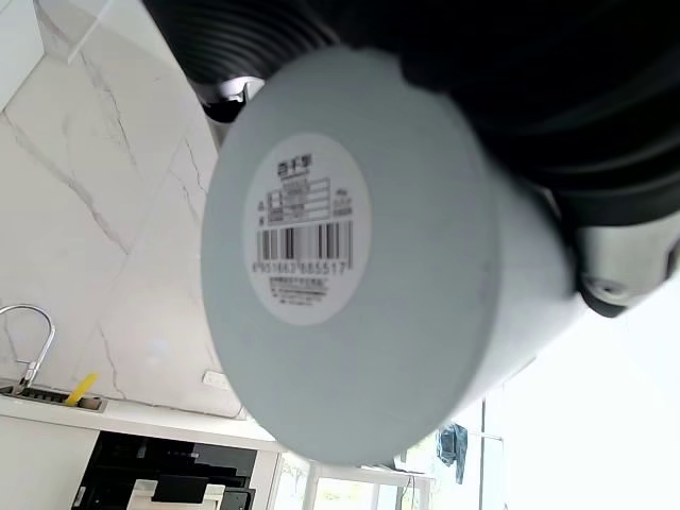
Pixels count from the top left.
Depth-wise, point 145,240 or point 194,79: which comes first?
point 194,79
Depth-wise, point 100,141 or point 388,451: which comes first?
point 388,451
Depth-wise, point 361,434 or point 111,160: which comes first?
point 361,434
